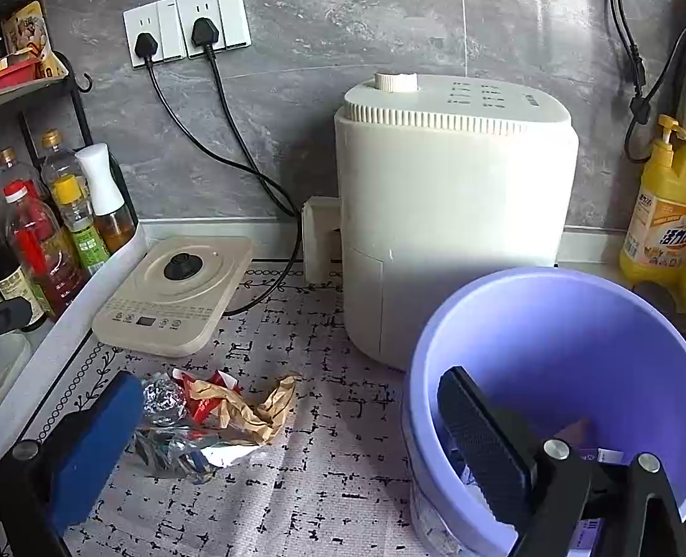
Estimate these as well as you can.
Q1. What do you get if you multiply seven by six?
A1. Seven times six is forty-two.

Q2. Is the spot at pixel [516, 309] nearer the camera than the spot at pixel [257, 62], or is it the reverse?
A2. The spot at pixel [516, 309] is the nearer one.

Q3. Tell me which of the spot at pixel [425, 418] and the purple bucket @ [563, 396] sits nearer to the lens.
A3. The spot at pixel [425, 418] is the nearer one.

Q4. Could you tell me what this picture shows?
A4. It shows a kitchen counter with a white appliance, a cream-coloured electric base, some crumpled wrappers, bottles and a purple bucket, with gripper parts visible at the bottom.

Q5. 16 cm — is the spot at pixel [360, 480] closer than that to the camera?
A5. no

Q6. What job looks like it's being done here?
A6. It looks like rubbish is being cleared off the counter into a bin.

